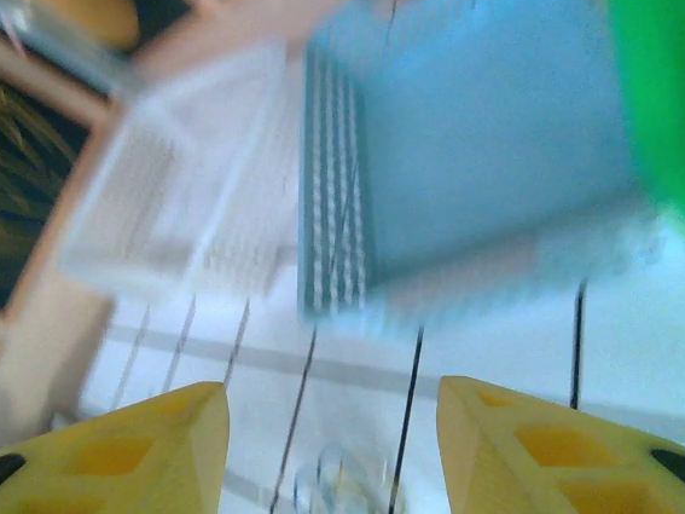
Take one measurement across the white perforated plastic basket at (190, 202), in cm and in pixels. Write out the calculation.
True size ≈ 25.7 cm
Edge pixels: (157, 298), (236, 55)
Apparent size = √((236 - 157)² + (298 - 55)²) = 256 px
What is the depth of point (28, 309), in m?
0.668
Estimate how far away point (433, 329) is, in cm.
32.1
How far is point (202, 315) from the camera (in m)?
0.519
